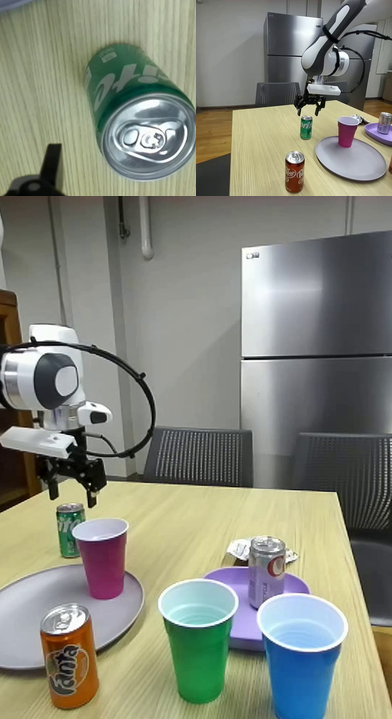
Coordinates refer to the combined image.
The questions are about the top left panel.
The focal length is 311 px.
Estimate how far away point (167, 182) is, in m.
0.315
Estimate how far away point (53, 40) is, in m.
0.240
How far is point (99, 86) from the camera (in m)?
0.191
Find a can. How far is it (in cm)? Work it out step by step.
Location: (140, 110)
Edge pixels: (99, 148), (169, 80)
Size in the image = sqrt((169 - 99)^2 + (148 - 80)^2) = 98 px
Actual size: about 5.3 cm
Distance from the camera = focal length * actual size / size in the image = 311 * 5.3 / 98 = 16.8 cm
